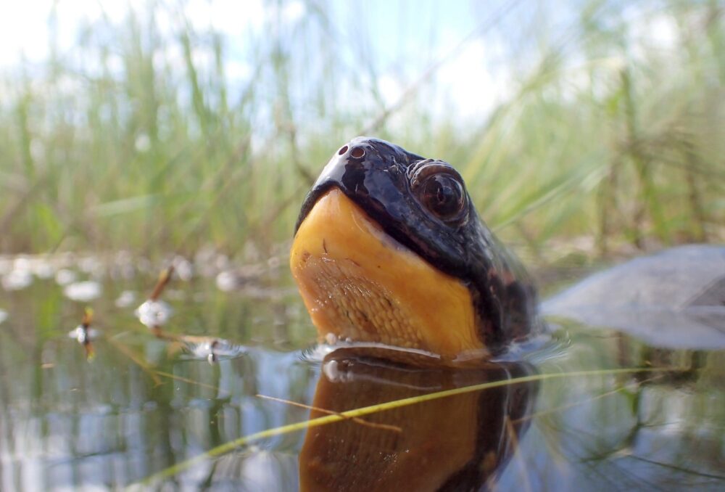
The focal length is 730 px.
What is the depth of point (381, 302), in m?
0.136
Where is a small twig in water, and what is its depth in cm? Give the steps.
Pixel: (335, 413)
Edges: (255, 395), (402, 430)
Size in pixels = sqrt((402 - 255)^2 + (430 - 395)^2) = 151 px
Real size ≈ 2.2 cm
Distance = focal length * real size / size in pixels = 730 * 2.2 / 151 = 10.6 cm
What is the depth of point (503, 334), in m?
0.149
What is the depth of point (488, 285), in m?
0.141
